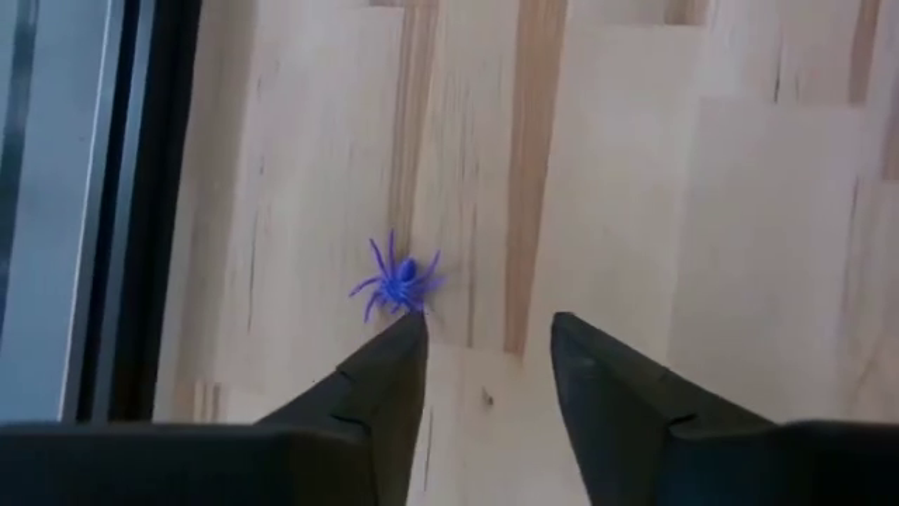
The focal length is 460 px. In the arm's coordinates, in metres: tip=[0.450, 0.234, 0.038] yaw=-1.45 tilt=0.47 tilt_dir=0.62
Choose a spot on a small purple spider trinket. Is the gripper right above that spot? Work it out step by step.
Small purple spider trinket: pixel (401, 283)
Going straight down, the gripper lands at: (513, 322)
Error right in the image ≈ -0.038 m
Error up in the image ≈ 0.013 m
Image right, in the arm's axes = (cos(yaw), sin(yaw)) = (cos(-1.45), sin(-1.45)) = (0.121, -0.993)
Image up, in the arm's axes = (-sin(yaw), cos(yaw)) = (0.993, 0.121)
Move = error right × image right + error up × image up = -0.038 × (0.121, -0.993) + 0.013 × (0.993, 0.121) = (0.008, 0.039) m
New position = tip + move = (0.450, 0.234) + (0.008, 0.039) = (0.458, 0.273) m
Length of the move = √(0.008² + 0.039²) = 0.040 m
Lined up (within 0.02 m)? 0.040 ≥ 0.02, so no
